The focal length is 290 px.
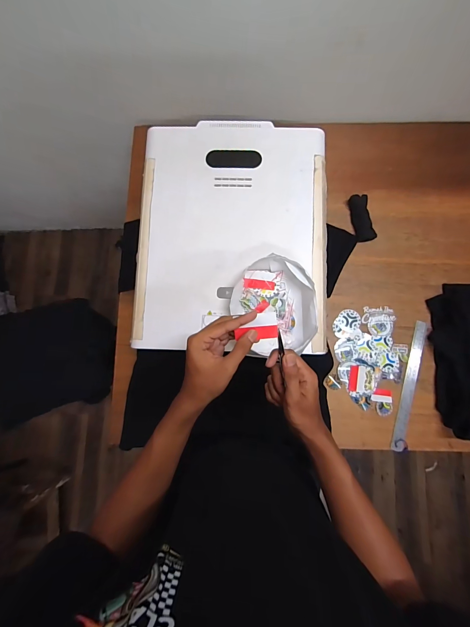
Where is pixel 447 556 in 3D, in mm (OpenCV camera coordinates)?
(1011, 1154, 1361)

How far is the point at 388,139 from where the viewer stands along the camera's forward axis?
82.4 centimetres

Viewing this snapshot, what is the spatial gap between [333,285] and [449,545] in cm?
153.4

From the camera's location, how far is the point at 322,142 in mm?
641

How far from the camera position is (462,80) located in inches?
31.77

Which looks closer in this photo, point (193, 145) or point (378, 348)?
point (193, 145)

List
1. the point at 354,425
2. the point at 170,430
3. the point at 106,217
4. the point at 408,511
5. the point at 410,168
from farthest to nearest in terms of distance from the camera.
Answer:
the point at 106,217, the point at 408,511, the point at 410,168, the point at 354,425, the point at 170,430

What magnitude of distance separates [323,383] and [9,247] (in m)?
1.91

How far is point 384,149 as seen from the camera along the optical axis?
0.83 meters

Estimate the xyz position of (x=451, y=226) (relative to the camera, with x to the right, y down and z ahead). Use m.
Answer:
(0.592, -0.237, 0.782)

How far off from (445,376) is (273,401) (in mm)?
514

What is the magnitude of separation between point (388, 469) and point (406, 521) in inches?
10.22

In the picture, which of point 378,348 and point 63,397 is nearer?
point 378,348

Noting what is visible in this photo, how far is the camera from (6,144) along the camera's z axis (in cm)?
140.8

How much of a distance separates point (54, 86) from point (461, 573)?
3.00 metres

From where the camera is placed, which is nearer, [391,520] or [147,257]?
[147,257]

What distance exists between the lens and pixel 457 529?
138.7cm

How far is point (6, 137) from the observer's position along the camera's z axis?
1.39m

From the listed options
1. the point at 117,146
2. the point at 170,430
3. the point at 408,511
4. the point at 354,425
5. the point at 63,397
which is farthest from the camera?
the point at 117,146

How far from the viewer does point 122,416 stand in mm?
707

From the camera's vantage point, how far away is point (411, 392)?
2.350 feet

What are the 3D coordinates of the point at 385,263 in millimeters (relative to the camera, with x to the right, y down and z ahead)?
(401, -134, 764)

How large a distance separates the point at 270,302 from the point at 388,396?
415mm
